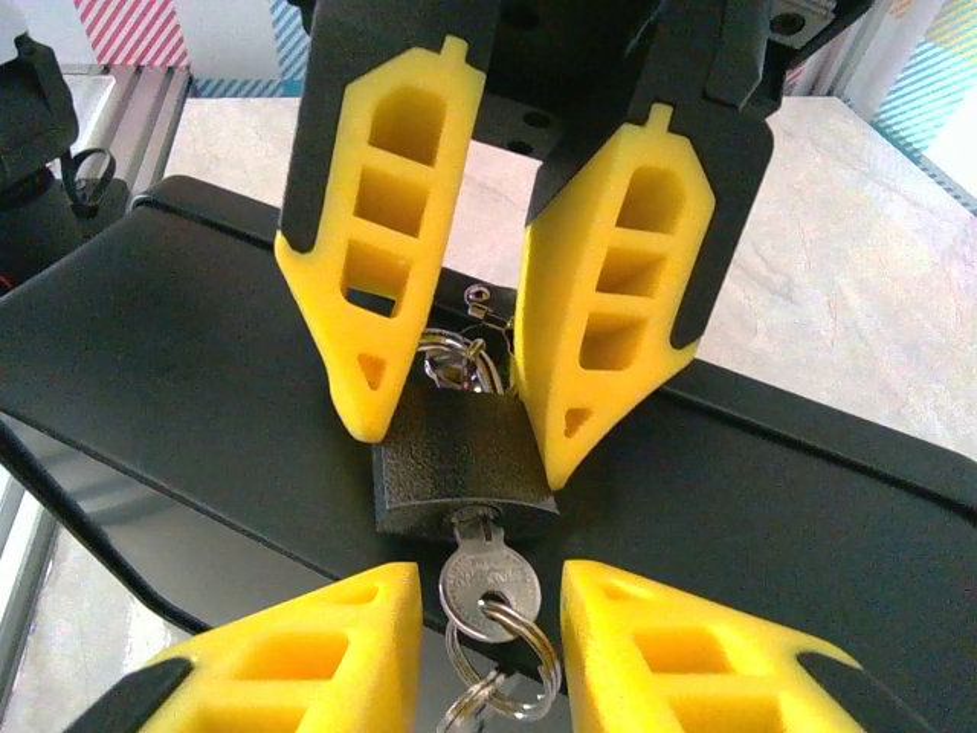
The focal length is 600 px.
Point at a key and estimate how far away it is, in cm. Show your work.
Location: (483, 568)
Opposite edges: (441, 603), (518, 553)
Span in the image = √((518 - 441)² + (603 - 553)²) = 92 px
Physical span ≈ 1.5 cm
Distance from the camera = focal length × physical span / span in the image = 600 × 1.5 / 92 = 9.8 cm
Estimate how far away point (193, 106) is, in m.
0.558
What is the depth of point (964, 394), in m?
0.394
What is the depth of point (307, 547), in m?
0.115
